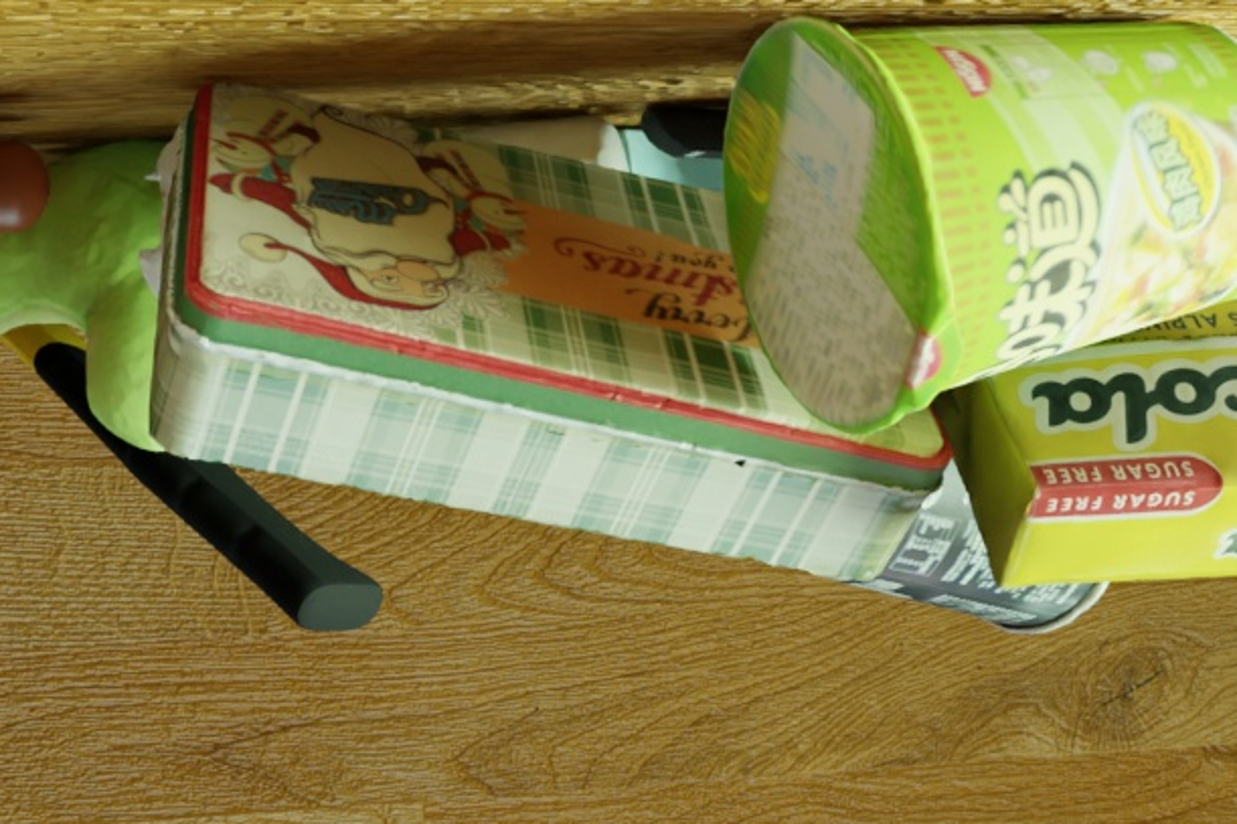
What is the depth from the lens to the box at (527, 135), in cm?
60.2
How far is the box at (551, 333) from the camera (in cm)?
49.9
